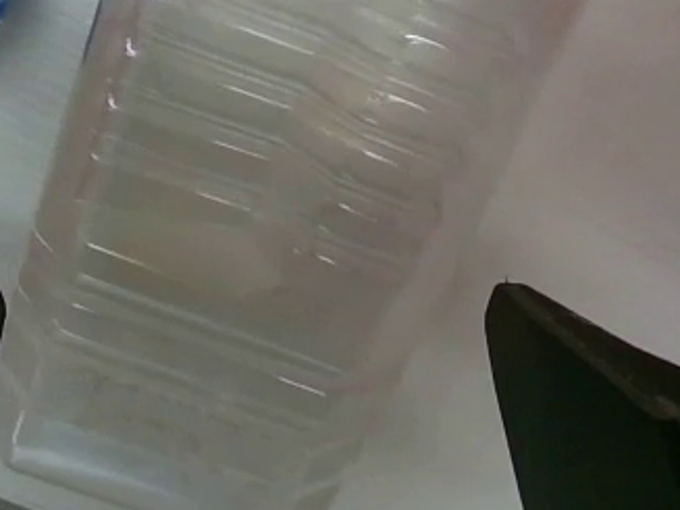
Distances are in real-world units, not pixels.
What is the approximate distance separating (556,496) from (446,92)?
11.9cm

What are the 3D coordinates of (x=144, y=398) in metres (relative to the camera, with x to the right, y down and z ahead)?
(-0.060, 0.044, 0.249)

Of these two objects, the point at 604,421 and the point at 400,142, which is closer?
the point at 604,421

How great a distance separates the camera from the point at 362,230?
0.227 metres

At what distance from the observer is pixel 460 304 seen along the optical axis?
236 mm

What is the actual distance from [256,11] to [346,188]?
0.053 meters

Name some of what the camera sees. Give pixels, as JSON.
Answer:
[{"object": "wide clear ribbed bottle", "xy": [321, 117]}]

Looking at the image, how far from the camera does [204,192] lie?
222 millimetres

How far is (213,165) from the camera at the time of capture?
219 mm

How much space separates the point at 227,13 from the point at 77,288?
0.091m

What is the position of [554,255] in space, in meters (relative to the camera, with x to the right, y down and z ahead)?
(0.059, 0.000, 0.230)

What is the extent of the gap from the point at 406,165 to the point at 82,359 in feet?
0.371

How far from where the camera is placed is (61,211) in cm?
22.4

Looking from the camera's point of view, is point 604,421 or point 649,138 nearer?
point 604,421

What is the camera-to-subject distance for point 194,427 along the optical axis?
0.253 meters

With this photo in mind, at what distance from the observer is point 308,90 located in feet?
0.693

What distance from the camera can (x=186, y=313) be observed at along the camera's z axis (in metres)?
0.237

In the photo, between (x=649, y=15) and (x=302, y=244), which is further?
(x=302, y=244)
